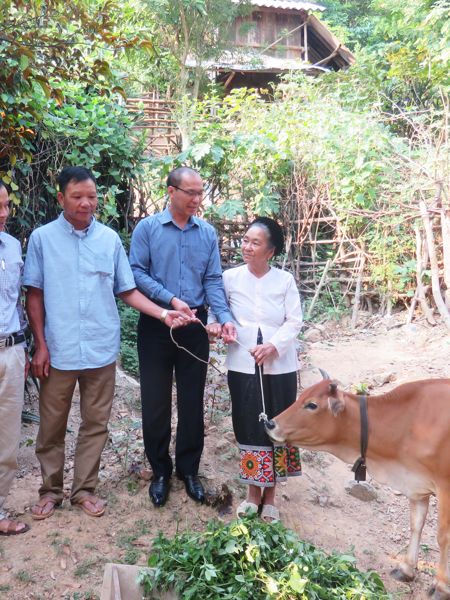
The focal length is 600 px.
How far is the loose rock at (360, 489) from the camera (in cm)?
480.5
